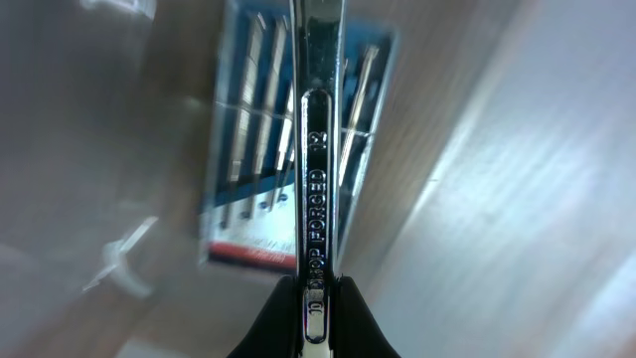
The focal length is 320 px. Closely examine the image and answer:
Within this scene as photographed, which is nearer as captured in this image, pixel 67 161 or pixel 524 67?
pixel 524 67

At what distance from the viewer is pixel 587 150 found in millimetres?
164

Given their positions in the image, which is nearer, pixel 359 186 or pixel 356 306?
pixel 356 306

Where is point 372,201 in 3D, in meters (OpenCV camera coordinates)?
(0.028, 0.012, 0.175)

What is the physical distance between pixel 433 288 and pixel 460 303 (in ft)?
0.066

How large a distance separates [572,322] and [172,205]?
0.817ft

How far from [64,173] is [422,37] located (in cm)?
20.1

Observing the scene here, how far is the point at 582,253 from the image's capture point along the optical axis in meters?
0.181

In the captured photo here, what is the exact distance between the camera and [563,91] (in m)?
0.155

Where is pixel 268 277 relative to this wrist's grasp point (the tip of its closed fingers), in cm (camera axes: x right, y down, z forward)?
(-3.0, 2.5, 9.7)

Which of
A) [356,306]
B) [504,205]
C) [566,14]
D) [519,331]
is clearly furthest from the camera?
[519,331]

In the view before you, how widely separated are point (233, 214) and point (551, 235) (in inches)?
7.01

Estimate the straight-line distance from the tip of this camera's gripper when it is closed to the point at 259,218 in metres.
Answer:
0.092

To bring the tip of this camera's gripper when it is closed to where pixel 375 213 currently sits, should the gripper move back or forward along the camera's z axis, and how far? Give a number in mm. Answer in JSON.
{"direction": "forward", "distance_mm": 82}

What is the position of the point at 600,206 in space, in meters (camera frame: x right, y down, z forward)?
(0.152, 0.014, 0.172)

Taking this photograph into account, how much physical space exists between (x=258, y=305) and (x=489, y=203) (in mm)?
147

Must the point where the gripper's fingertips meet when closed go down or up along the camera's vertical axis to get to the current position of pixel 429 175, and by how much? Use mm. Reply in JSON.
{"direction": "up", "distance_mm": 36}

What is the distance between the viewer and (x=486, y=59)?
15.2 cm

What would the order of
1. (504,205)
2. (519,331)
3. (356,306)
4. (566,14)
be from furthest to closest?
(519,331) > (504,205) > (566,14) > (356,306)

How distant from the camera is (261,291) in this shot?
0.195 meters

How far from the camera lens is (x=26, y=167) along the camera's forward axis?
6.95 inches

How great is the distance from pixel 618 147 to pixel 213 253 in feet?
0.735

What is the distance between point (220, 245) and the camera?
0.186 meters

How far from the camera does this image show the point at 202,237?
0.608ft

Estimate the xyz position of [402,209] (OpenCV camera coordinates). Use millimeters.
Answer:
(45, 16, 176)

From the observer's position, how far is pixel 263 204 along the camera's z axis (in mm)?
178

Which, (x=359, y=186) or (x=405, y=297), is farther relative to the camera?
(x=405, y=297)
